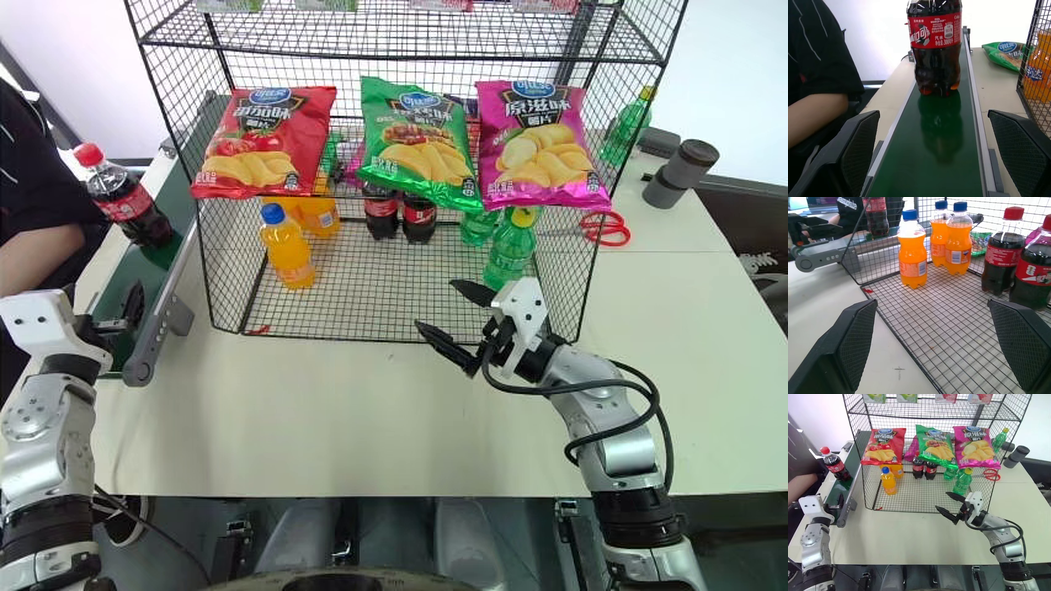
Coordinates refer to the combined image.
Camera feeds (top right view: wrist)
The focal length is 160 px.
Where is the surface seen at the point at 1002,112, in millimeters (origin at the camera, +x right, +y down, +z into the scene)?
(46, 8, 89)

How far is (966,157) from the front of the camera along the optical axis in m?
0.133

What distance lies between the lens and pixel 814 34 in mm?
388

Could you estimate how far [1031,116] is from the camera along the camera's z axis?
0.260 m

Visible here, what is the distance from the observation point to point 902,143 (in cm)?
15.4

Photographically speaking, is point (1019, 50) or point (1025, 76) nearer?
point (1025, 76)

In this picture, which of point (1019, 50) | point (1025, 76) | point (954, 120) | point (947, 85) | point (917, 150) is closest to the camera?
point (917, 150)

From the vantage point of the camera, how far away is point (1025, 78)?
0.296 metres

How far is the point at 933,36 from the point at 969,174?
136 millimetres

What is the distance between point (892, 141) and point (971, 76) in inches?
6.33

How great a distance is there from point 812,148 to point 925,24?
0.393 metres

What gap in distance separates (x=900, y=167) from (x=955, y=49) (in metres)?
0.138

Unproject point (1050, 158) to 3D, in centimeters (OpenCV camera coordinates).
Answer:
(4.5, 2.1, 5.5)

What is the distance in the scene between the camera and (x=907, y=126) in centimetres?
17.3

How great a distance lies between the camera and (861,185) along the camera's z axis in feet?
0.230

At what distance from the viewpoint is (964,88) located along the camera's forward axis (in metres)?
0.223

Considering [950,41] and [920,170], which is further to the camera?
[950,41]
